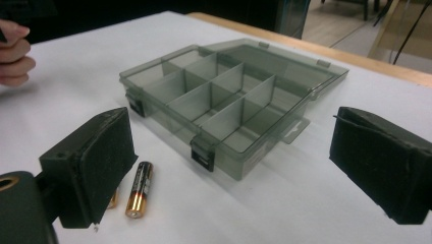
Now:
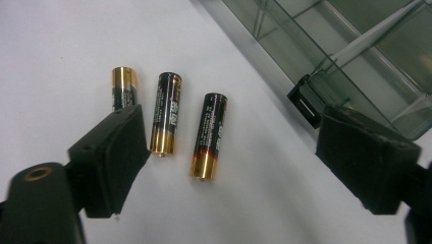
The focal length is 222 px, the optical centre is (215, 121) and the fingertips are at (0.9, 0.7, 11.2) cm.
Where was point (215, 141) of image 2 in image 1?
[143, 187]
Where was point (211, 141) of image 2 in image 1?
[140, 187]
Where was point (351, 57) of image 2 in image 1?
[229, 132]
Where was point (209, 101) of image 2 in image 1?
[140, 166]
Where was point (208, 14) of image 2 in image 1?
[143, 126]
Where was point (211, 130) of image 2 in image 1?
[140, 181]
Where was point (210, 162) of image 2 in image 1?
[139, 199]
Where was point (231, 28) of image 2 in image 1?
[157, 131]
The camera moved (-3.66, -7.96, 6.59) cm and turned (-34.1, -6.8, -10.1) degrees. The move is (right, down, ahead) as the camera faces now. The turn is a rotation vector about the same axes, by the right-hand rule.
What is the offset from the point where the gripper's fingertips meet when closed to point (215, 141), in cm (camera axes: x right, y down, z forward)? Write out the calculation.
Match in image 1: (143, 187)
Lens distortion: small
With the camera's turn undone = (143, 187) rotated by (34.1, 6.8, 10.1) degrees = (172, 40)
Shift in y = 40 - 141 = -101 px
Pixels from centre = 40 - 121 = -81 px
Depth = (focal length × move down - pixels from centre × move ahead) / shift = (222 × (-7.96) - (-81) × 6.59) / (-101) = (-1767.12 - (-533.79)) / (-101) = -1233.33 / (-101) = 12.2 cm
Right of the camera = (x - centre x) × depth / focal length = (215 - 215) × 12.2 / 222 = 0.0 cm
Down from the camera = (y - centre y) × depth / focal length = (141 - 121) × 12.2 / 222 = 1.1 cm
From the fingertips = (right, down, depth) - fingertips = (0.0, 1.1, 12.2) - (0.9, 0.7, 11.2) = (-0.9, 0.4, 1.0) cm
Would closing now pinch that exact spot? maybe
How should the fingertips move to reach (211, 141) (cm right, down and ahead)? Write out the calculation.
Match in image 1: (140, 187)
Lens distortion: small
With the camera's turn undone = (140, 187) rotated by (34.1, 6.8, 10.1) degrees = (169, 39)
Shift in y = 39 - 141 = -102 px
Pixels from centre = 39 - 121 = -82 px
Depth = (focal length × move down - pixels from centre × move ahead) / shift = (222 × (-7.96) - (-82) × 6.59) / (-102) = (-1767.12 - (-540.38)) / (-102) = -1226.74 / (-102) = 12.0 cm
Right of the camera = (x - centre x) × depth / focal length = (211 - 215) × 12.0 / 222 = -0.2 cm
Down from the camera = (y - centre y) × depth / focal length = (141 - 121) × 12.0 / 222 = 1.1 cm
From the fingertips = (right, down, depth) - fingertips = (-0.2, 1.1, 12.0) - (0.9, 0.7, 11.2) = (-1.1, 0.4, 0.8) cm
Would closing now pinch that exact spot? maybe
